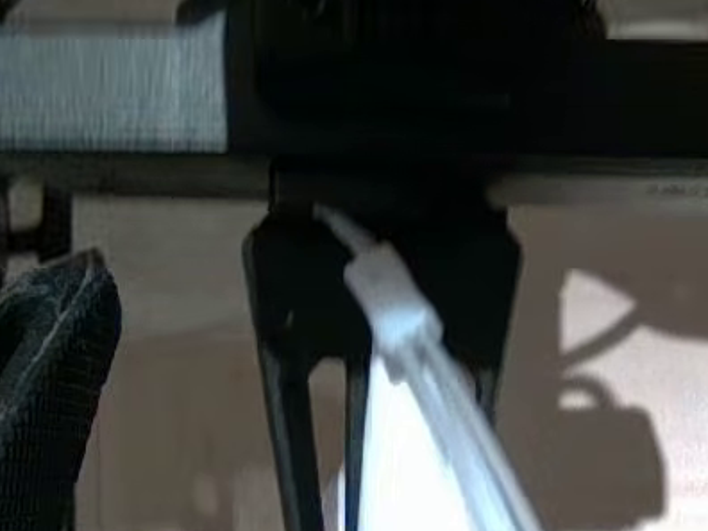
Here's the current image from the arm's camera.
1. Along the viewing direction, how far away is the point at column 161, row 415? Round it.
120 centimetres
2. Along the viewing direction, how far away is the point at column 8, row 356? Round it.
10 centimetres
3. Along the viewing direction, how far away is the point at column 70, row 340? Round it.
11 centimetres
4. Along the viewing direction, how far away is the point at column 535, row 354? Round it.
35 centimetres
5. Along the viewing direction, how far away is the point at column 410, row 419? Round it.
13 centimetres
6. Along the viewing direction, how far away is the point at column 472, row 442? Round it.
13 centimetres
